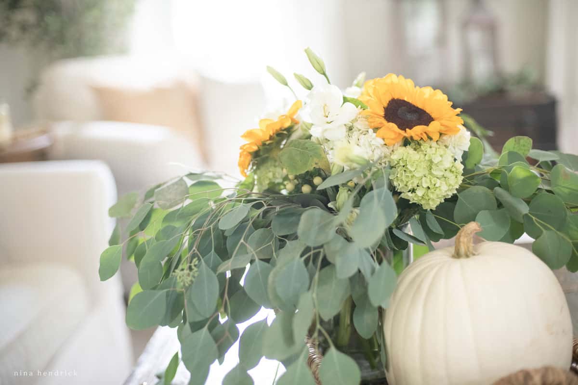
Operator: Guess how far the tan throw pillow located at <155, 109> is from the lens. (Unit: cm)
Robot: Roughly 256.8 centimeters.
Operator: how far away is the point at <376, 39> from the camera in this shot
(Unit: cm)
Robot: Roughly 355.5 centimeters.
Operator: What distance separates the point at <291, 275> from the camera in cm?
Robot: Roughly 100.2 centimeters.
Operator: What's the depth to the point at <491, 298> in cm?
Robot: Roughly 103.2 centimeters.
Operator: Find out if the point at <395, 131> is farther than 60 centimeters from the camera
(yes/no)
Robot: Yes.
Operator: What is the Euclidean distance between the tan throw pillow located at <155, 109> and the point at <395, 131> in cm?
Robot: Roughly 165.2 centimeters.
